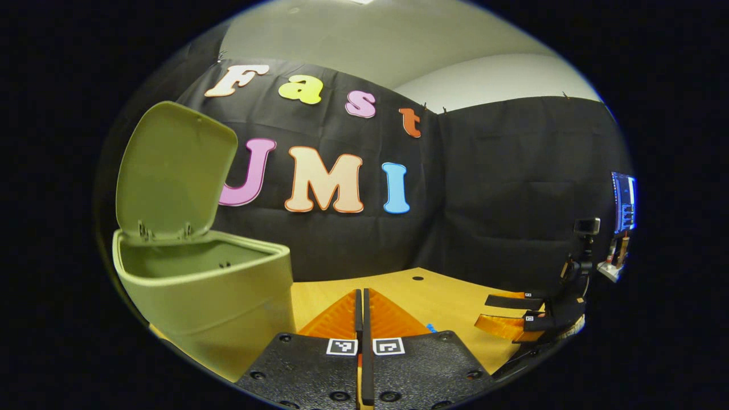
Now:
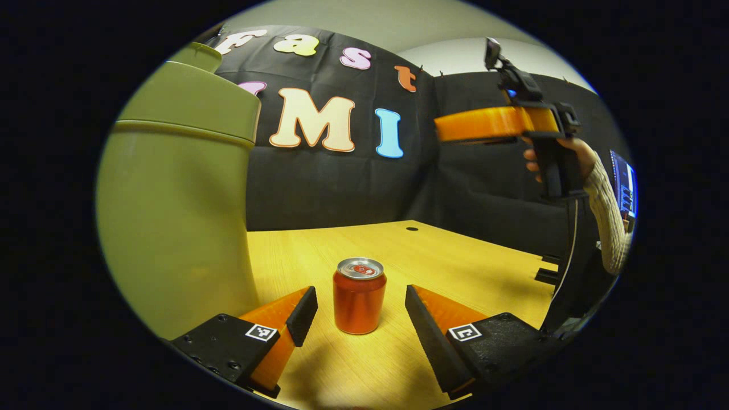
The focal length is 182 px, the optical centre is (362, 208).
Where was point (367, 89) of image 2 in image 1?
[373, 140]
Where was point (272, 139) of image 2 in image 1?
[287, 204]
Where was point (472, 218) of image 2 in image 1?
[477, 262]
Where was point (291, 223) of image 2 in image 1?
[306, 279]
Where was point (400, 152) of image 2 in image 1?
[406, 207]
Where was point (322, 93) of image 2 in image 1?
[330, 150]
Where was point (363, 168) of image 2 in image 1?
[371, 226]
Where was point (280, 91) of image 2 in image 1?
[290, 150]
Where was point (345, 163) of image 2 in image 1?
[355, 223]
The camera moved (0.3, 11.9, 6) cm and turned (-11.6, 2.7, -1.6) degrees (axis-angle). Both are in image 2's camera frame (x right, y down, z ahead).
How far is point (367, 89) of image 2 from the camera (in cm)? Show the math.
Match in image 1: (373, 140)
Lens distortion: too large to triangulate
Depth ~ 72.4 cm
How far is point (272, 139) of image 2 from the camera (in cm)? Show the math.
Match in image 1: (287, 204)
Lens distortion: too large to triangulate
Depth ~ 55.5 cm
